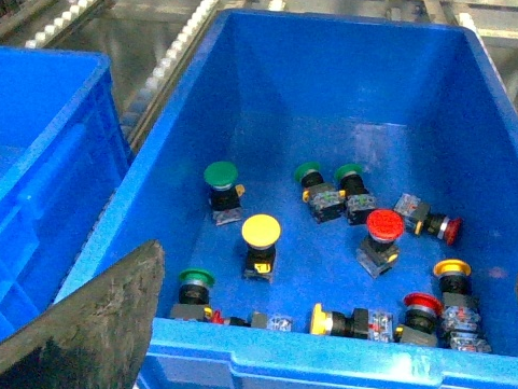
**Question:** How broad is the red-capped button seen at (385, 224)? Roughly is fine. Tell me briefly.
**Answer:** Around 4 centimeters, I'd say.

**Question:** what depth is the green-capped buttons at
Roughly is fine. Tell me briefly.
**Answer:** Roughly 51 centimeters.

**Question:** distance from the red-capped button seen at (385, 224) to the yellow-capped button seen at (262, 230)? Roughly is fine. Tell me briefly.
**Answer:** Roughly 13 centimeters.

